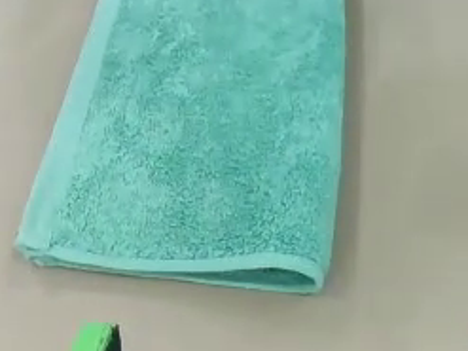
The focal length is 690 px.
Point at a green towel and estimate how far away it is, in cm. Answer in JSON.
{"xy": [192, 167], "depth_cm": 38.5}
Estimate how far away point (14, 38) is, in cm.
43.6
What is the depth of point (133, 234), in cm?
35.9
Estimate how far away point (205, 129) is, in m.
0.400
